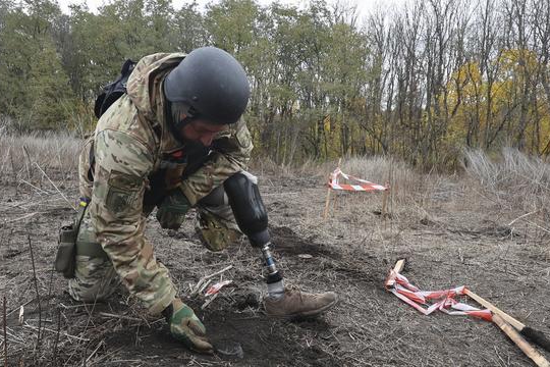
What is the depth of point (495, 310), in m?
2.41
